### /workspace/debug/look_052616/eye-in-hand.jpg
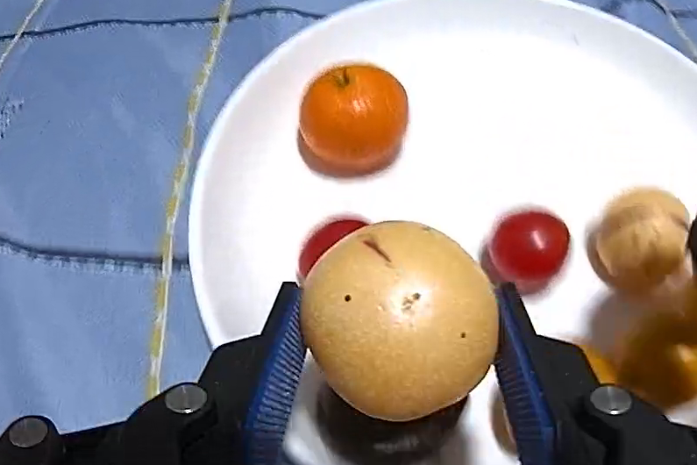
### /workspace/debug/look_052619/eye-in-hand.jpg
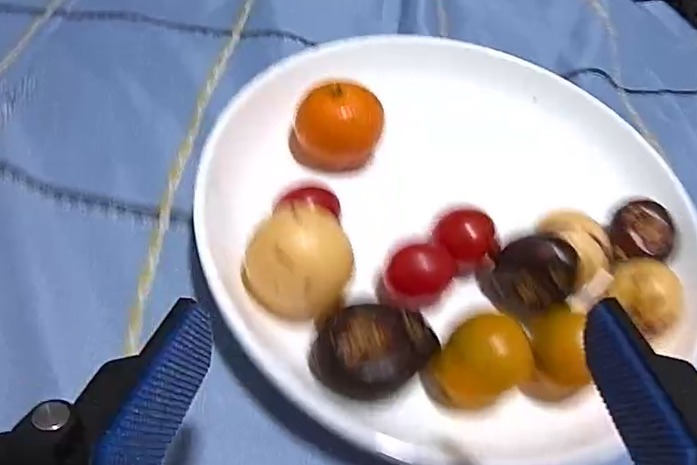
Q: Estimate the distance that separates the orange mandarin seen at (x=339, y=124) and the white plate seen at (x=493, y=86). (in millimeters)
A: 120 mm
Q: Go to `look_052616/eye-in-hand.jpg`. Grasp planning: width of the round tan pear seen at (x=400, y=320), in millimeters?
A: 39 mm
